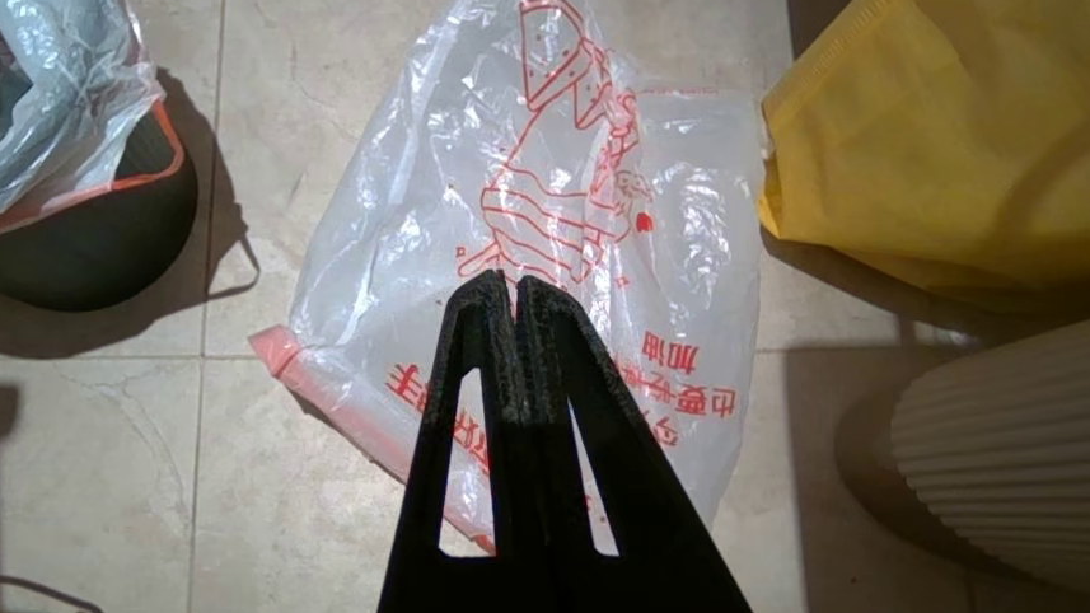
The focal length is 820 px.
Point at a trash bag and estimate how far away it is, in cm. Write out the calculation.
Position in the image: (550, 171)
Opposite edges: (369, 123), (753, 330)
Apparent size = √((753 − 369)² + (330 − 123)²) = 436 px
Physical size ≈ 32.5 cm
Depth = focal length × physical size / apparent size = 820 × 32.5 / 436 = 61.1 cm
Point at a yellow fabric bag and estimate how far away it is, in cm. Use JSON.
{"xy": [1013, 111], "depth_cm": 46.8}
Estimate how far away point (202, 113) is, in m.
0.716
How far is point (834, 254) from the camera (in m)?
0.688
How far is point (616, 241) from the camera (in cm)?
59.3
